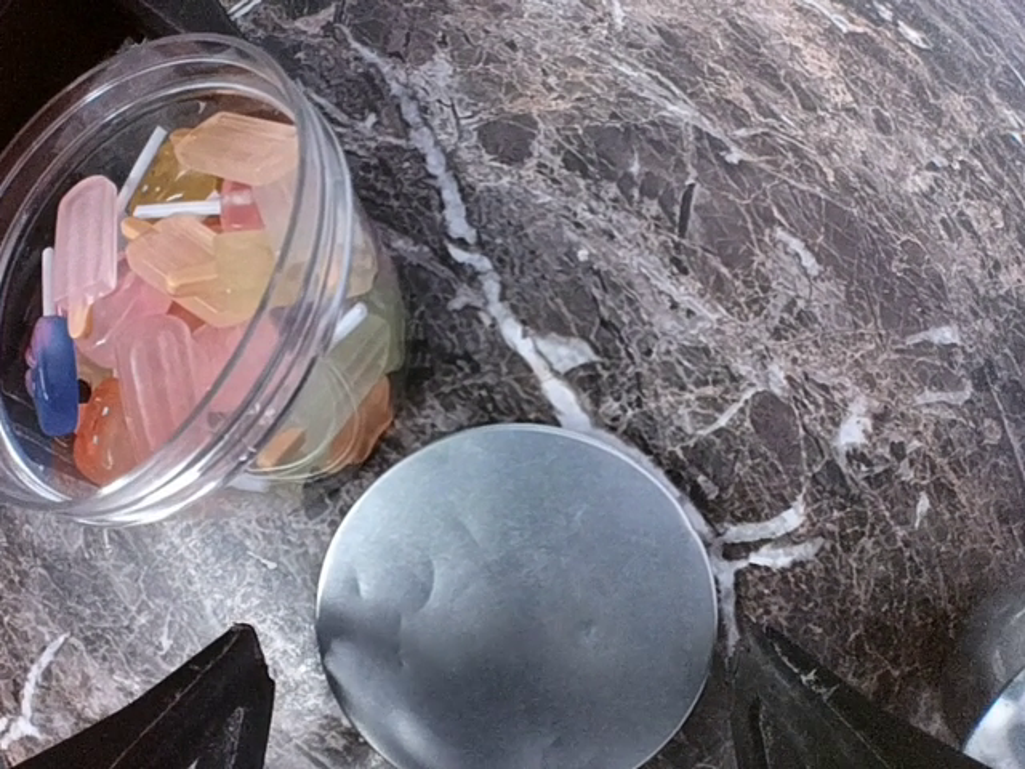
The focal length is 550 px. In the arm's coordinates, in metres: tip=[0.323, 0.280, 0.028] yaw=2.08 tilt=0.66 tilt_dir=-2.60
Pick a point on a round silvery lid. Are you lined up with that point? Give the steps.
Round silvery lid: pixel (518, 593)
Going straight down, the gripper lands at: (500, 657)
Error right in the image: about 0.004 m
Error up in the image: about 0.013 m
Image right, in the arm's axes = (cos(yaw), sin(yaw)) = (cos(2.08), sin(2.08)) = (-0.487, 0.873)
Image up, in the arm's axes = (-sin(yaw), cos(yaw)) = (-0.873, -0.487)
Move = error right * image right + error up * image up = 0.004 * (-0.487, 0.873) + 0.013 * (-0.873, -0.487) = (-0.013, -0.003) m
Target = tip + move = (0.323, 0.280) + (-0.013, -0.003) = (0.310, 0.277) m
Distance to move = sqrt((-0.013)^2 + (-0.003)^2) = 0.013 m
Lined up (within 0.02 m)? 0.013 < 0.02, so yes
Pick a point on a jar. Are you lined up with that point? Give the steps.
Jar: pixel (308, 383)
Going straight down, the gripper lands at: (500, 657)
Error right in the image: about -0.027 m
Error up in the image: about 0.048 m
Image right, in the arm's axes = (cos(yaw), sin(yaw)) = (cos(2.08), sin(2.08)) = (-0.487, 0.873)
Image up, in the arm's axes = (-sin(yaw), cos(yaw)) = (-0.873, -0.487)
Move = error right * image right + error up * image up = -0.027 * (-0.487, 0.873) + 0.048 * (-0.873, -0.487) = (-0.029, -0.047) m
Target = tip + move = (0.323, 0.280) + (-0.029, -0.047) = (0.294, 0.233) m
Distance to move = sqrt((-0.029)^2 + (-0.047)^2) = 0.055 m
Lined up (within 0.02 m)? 0.055 >= 0.02, so no
